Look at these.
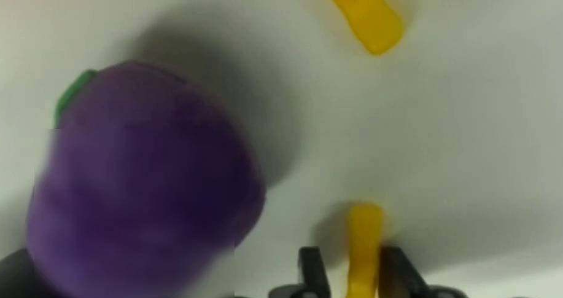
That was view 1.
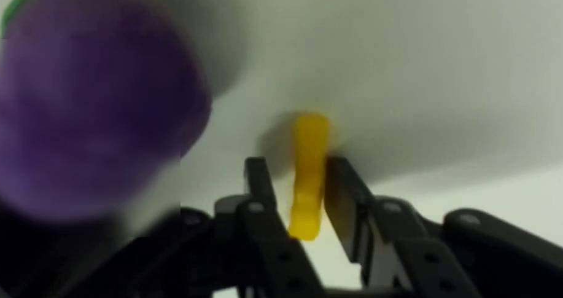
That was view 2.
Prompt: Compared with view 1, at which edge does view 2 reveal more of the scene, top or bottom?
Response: bottom

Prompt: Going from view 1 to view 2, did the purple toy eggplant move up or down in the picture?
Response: up

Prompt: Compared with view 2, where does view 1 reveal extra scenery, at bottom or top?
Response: top

